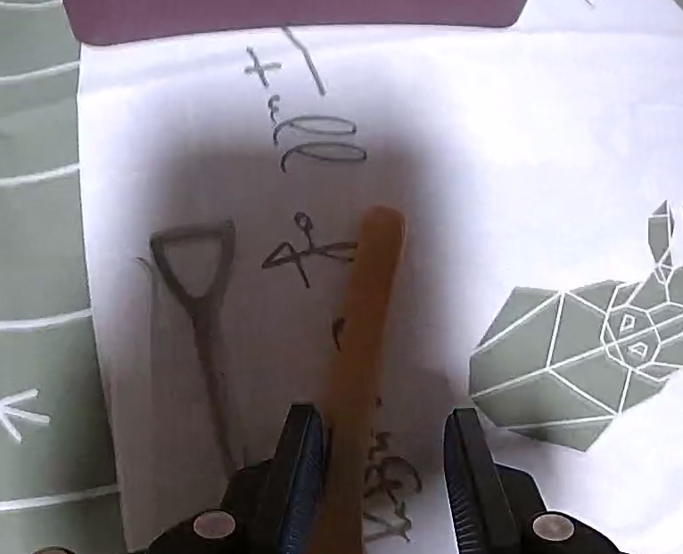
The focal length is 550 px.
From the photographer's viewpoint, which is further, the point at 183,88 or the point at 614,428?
the point at 183,88

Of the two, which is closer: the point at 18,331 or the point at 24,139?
the point at 18,331

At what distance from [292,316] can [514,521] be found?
0.262ft

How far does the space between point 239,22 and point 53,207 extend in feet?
0.298

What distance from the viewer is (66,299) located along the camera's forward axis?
136 millimetres

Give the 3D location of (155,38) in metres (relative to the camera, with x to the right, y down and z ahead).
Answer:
(-0.068, -0.086, 0.177)

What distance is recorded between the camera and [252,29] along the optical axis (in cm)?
18.3

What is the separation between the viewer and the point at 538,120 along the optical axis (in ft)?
0.593

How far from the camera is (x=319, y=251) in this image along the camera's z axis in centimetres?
15.0

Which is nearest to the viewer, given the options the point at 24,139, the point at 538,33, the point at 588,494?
the point at 588,494

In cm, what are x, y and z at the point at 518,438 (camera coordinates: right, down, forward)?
(4.5, 4.2, 13.2)

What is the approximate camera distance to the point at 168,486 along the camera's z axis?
0.393ft

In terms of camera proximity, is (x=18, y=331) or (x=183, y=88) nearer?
(x=18, y=331)

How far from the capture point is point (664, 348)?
0.482ft

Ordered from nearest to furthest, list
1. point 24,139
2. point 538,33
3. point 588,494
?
point 588,494, point 24,139, point 538,33

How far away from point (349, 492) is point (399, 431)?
0.020 m

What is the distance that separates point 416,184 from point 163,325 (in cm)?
8.4

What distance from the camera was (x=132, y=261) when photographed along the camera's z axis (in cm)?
14.3

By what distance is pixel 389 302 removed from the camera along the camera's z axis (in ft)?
0.478

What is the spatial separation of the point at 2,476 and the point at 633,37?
0.292 meters

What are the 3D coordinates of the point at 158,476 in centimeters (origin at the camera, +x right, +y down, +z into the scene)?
(-4.4, 4.7, 12.1)

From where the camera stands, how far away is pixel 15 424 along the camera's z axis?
4.59 inches

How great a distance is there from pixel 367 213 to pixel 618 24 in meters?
0.170
